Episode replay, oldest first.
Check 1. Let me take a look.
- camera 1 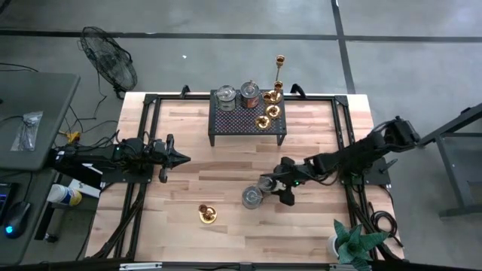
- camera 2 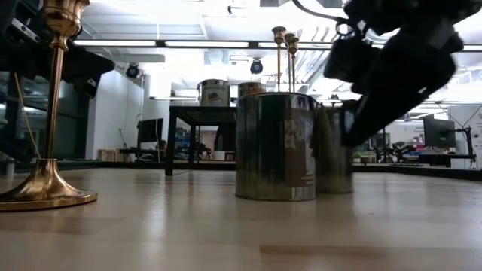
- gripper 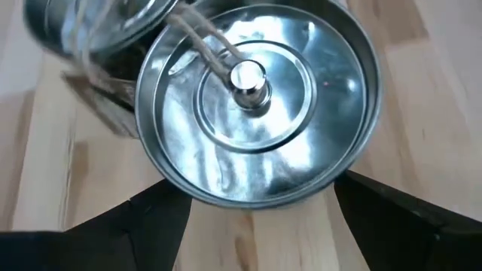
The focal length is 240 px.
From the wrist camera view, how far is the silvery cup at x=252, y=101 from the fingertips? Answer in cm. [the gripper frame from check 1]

About 3.8 cm straight-line.

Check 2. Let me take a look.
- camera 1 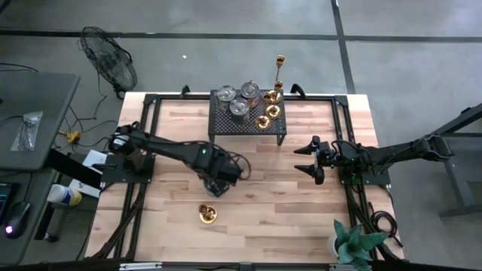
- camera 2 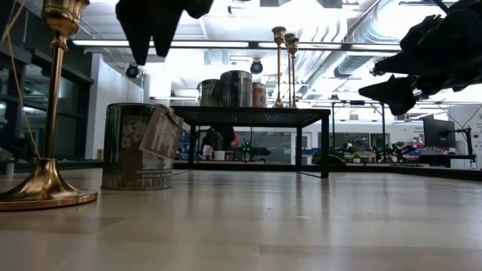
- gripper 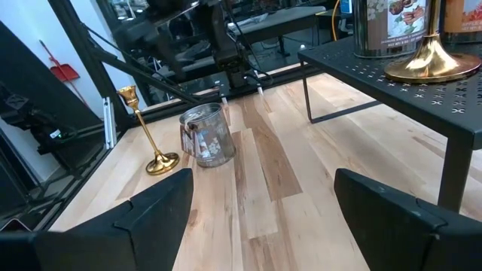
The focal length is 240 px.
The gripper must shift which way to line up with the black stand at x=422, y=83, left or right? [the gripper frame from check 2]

The black stand at x=422, y=83? right.

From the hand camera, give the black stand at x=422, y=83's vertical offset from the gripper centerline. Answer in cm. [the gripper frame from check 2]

2.8 cm up.

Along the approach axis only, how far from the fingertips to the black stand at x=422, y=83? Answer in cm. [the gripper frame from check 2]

10.2 cm along the approach axis.

